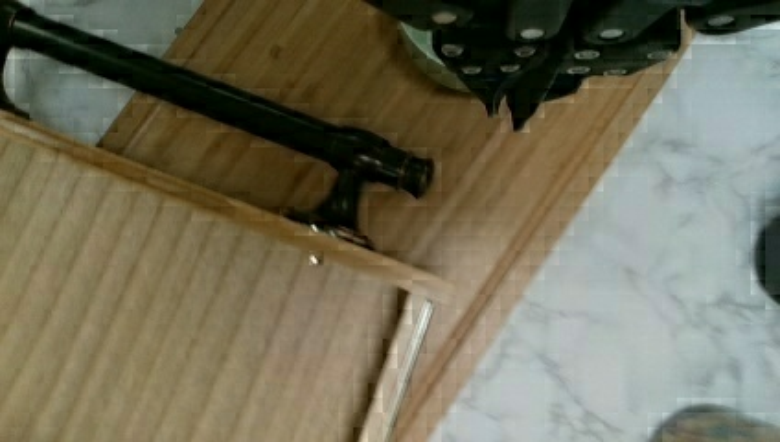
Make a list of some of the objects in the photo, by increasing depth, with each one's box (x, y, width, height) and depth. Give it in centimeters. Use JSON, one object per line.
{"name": "black object", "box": [0, 0, 434, 249], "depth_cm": 31.7}
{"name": "wooden board", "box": [0, 114, 399, 328], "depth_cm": 36.7}
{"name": "wooden board", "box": [103, 0, 570, 442], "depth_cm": 38.6}

